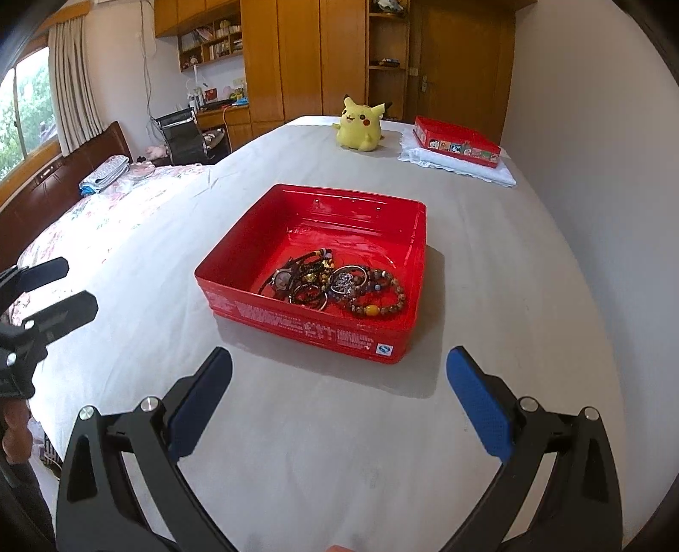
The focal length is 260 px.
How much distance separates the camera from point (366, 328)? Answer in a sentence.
From the viewpoint of this photo, point (366, 328) is 230 millimeters away.
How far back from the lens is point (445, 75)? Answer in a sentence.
Point (445, 75) sits 1814 millimeters from the camera.
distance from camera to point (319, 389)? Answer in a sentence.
The camera sees point (319, 389) at a depth of 246 millimeters.
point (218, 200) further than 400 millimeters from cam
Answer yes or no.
yes
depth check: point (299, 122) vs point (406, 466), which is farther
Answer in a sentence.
Between point (299, 122) and point (406, 466), the greater distance from the camera belongs to point (299, 122).
